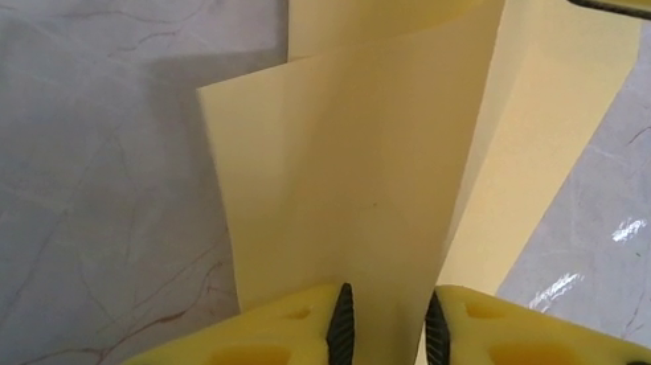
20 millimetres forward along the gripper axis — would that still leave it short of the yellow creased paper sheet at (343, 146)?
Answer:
No.
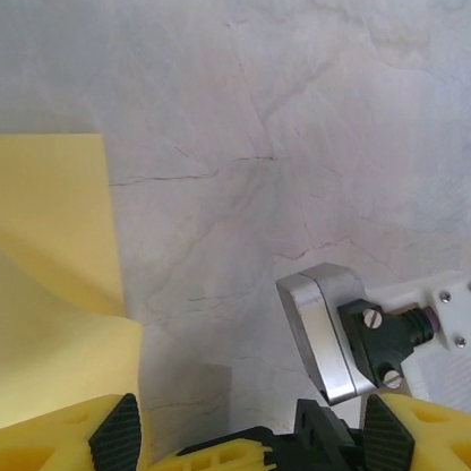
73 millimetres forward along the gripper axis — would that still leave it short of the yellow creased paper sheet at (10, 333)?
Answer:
No.
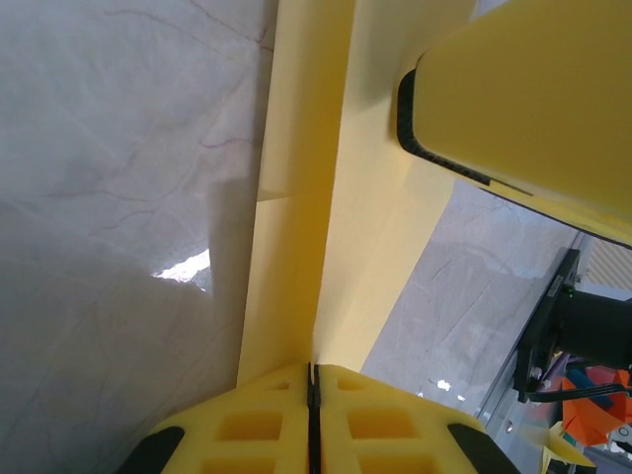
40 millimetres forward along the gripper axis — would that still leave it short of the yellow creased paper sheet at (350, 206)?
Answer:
No.
